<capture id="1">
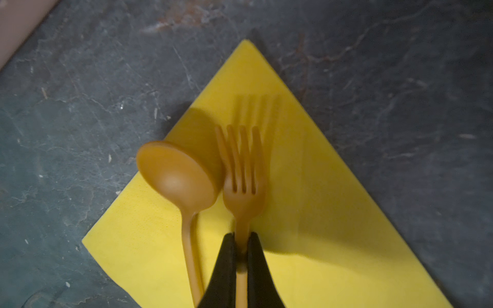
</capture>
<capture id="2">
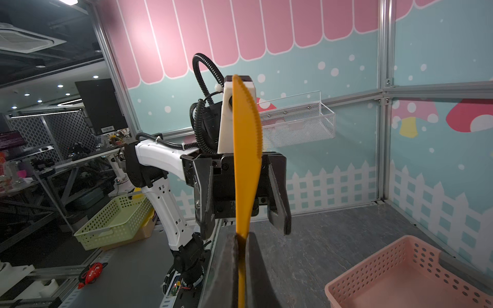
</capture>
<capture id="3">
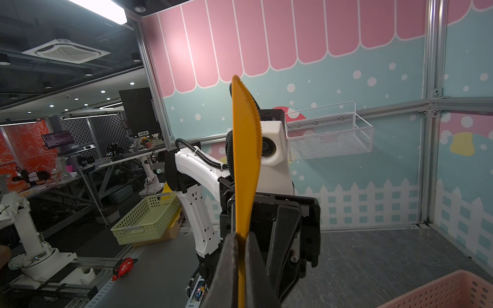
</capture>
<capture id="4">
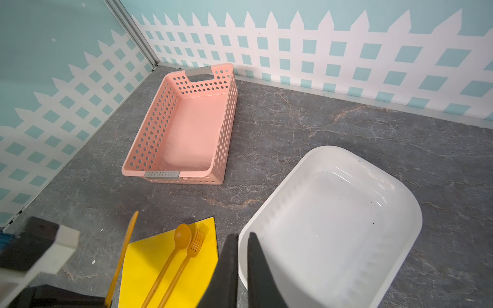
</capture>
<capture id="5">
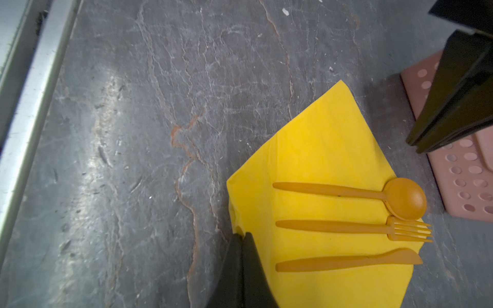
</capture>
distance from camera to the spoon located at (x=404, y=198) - 0.173 m
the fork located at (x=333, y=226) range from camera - 0.150 m
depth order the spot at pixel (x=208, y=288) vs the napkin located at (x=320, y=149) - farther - the napkin located at (x=320, y=149)
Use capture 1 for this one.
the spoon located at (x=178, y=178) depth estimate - 0.082 m
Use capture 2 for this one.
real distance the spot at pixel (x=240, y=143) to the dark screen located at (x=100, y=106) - 1.003 m
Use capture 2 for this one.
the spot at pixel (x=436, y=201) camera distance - 0.538 m
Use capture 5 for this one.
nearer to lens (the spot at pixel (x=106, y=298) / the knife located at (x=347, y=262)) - the spot at pixel (x=106, y=298)
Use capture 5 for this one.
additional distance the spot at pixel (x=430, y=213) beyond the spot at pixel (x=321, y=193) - 0.065 m
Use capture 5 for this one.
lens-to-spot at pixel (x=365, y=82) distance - 0.206 m
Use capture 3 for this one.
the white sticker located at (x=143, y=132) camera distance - 0.919 m
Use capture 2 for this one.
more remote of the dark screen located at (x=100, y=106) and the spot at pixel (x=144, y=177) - the dark screen located at (x=100, y=106)
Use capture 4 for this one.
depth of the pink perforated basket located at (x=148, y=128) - 0.432 m
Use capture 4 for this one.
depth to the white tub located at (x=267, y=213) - 0.287 m
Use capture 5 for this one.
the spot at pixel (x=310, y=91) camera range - 0.171 m
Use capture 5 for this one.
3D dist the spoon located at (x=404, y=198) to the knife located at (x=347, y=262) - 0.089 m
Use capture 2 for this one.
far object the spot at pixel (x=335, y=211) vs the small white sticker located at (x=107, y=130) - the small white sticker located at (x=107, y=130)
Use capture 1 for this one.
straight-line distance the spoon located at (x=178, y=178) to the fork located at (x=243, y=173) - 0.031 m
